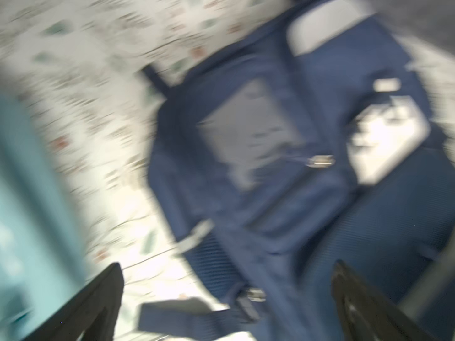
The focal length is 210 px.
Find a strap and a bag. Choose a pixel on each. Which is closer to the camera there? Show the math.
Strap: pixel (149, 71), depth ≈ 28.0 cm
Bag: pixel (302, 173), depth ≈ 21.2 cm
Depths: 21.2 < 28.0
Closer: bag
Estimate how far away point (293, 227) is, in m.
0.202
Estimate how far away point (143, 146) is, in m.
0.264
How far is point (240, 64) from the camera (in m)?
0.213
